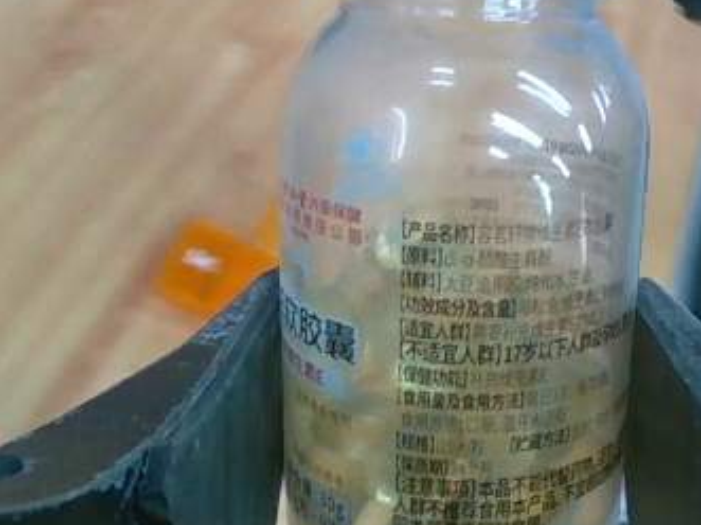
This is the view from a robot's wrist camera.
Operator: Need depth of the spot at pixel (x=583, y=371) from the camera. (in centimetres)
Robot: 11.2 cm.
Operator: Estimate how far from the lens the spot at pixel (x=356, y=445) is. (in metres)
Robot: 0.114 m.
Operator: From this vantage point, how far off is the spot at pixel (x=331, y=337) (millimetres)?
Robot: 113 mm.
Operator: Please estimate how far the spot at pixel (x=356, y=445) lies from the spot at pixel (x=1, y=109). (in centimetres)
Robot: 40.1 cm.
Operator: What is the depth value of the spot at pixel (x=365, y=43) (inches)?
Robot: 4.2 in.
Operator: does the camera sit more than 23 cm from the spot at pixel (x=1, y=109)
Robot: Yes.
